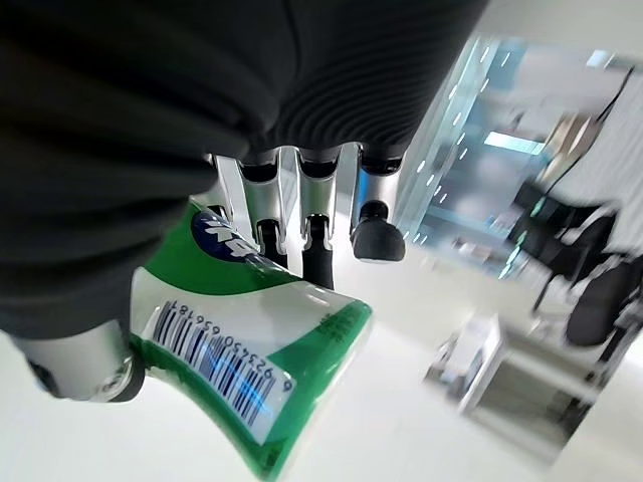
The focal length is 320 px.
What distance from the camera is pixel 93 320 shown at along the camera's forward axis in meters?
0.064

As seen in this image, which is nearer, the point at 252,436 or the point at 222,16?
the point at 222,16

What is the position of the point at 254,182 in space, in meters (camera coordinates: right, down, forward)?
(-0.021, -0.031, 0.131)

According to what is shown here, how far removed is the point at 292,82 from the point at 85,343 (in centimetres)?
6.5

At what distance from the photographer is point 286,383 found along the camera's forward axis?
84mm

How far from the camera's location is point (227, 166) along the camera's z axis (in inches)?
5.22

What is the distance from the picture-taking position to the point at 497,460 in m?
1.166

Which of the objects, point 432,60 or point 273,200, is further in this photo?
point 273,200

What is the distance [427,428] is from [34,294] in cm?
149.9

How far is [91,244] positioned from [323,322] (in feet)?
0.229

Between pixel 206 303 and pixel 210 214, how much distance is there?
0.126 feet

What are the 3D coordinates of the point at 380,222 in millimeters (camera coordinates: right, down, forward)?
(36, -17, 153)

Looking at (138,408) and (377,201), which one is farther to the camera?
(138,408)

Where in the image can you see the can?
(256, 377)

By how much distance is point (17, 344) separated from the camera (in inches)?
2.46

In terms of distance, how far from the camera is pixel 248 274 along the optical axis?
110 millimetres

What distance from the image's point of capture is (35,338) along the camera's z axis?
60mm

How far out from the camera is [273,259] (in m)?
0.151
